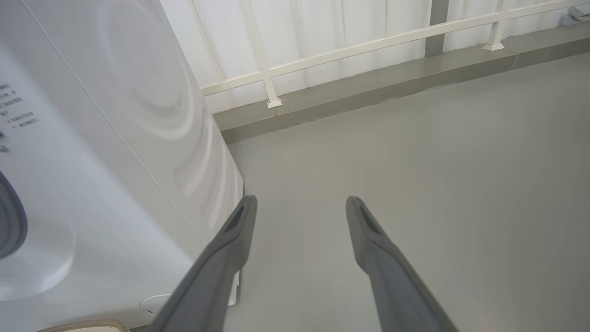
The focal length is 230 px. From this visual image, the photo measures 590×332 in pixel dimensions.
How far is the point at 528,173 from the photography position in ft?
1.932

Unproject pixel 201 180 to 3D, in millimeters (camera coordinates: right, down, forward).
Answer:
(-195, -5, 474)

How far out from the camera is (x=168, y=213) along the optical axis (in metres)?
0.332

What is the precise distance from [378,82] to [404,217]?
2.657 ft

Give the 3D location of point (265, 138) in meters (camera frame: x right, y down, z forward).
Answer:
(-0.143, -0.218, 1.112)

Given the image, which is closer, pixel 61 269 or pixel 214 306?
pixel 214 306

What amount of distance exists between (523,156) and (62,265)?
1.090 meters

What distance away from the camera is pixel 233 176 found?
0.723 metres

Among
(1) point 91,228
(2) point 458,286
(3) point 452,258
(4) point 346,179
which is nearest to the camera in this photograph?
(1) point 91,228

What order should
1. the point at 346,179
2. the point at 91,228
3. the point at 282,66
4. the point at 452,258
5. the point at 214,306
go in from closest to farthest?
the point at 214,306
the point at 91,228
the point at 452,258
the point at 346,179
the point at 282,66

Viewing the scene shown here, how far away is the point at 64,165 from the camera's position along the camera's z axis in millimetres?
230

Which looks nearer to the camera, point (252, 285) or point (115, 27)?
point (115, 27)

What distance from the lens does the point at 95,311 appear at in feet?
1.327

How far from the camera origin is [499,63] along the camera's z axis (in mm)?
1052

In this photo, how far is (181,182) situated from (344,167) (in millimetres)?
553

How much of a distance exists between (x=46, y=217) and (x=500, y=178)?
94.2 centimetres

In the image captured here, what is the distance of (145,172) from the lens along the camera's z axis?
304 millimetres

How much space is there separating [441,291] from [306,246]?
300 mm

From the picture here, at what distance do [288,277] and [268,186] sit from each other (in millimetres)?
361

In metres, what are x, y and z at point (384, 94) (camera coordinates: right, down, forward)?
(0.432, -0.428, 1.090)

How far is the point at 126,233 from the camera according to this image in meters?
0.299

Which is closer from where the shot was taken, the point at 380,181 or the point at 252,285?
the point at 252,285

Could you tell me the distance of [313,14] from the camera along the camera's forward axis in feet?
3.307
